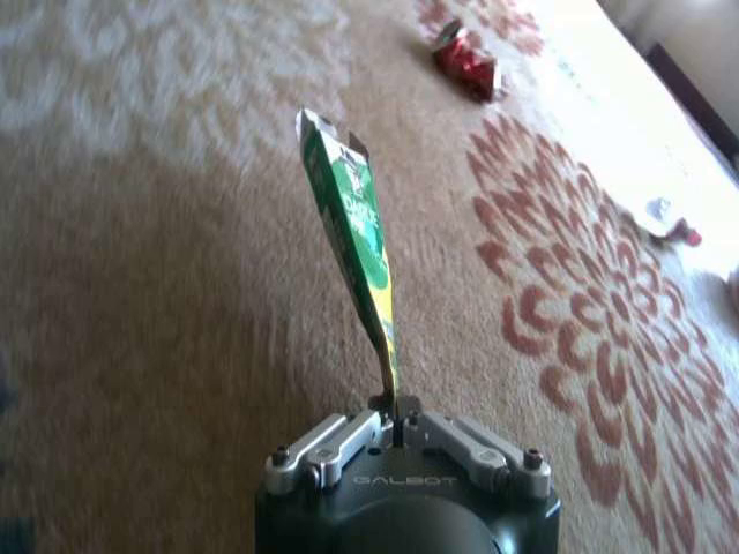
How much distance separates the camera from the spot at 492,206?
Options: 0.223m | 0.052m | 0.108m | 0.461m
0.461m
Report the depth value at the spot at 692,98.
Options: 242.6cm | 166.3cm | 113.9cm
242.6cm
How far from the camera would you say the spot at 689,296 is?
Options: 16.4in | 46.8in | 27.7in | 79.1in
27.7in
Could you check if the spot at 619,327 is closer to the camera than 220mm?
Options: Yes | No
No
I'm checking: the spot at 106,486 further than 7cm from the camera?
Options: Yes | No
Yes
